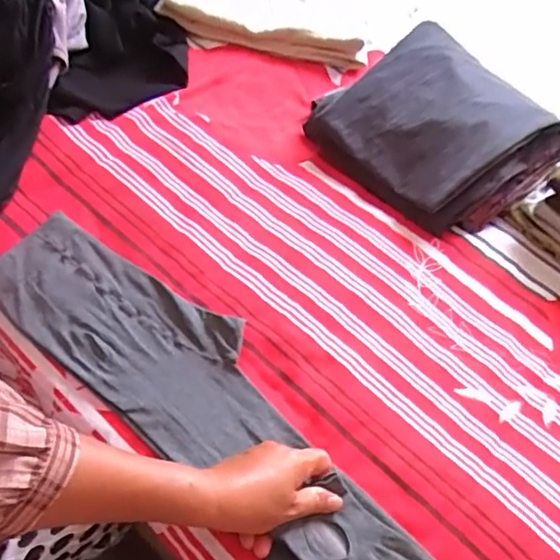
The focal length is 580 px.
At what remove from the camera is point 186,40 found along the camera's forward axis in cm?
90.7

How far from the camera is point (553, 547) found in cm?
49.7

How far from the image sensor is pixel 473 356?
0.636 m

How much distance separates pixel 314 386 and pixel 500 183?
38.7 centimetres

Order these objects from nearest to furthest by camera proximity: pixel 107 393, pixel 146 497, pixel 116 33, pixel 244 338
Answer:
1. pixel 146 497
2. pixel 107 393
3. pixel 244 338
4. pixel 116 33

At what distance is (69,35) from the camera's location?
81.7cm

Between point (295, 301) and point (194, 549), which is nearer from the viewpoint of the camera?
point (194, 549)

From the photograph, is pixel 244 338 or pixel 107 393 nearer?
pixel 107 393

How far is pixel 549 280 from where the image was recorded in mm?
752

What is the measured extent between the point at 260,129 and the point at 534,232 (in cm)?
38.3

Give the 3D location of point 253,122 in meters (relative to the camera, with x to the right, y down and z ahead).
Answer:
(-0.041, -0.210, 0.831)

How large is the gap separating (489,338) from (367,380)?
0.168 meters

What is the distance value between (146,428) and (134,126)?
420 mm

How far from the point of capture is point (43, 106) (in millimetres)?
736

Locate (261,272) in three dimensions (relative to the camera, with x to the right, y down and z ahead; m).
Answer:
(-0.023, -0.004, 0.644)

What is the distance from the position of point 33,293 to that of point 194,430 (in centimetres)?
22.2

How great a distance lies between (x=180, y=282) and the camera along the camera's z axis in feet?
2.015

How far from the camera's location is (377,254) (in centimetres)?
69.7

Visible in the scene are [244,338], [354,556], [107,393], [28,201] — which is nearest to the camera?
[354,556]

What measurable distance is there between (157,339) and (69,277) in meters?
0.115

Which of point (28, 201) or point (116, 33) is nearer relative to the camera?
point (28, 201)

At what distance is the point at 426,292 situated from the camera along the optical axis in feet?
2.223

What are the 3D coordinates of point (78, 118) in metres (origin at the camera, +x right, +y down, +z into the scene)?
(-0.261, -0.201, 0.751)
